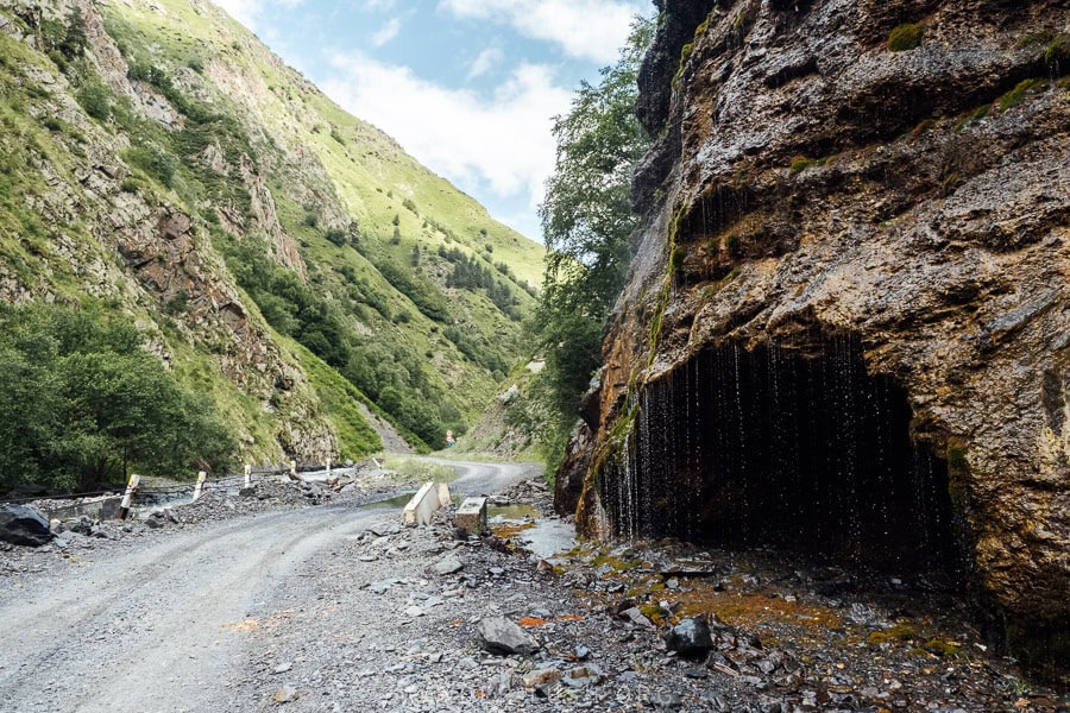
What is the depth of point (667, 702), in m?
5.527
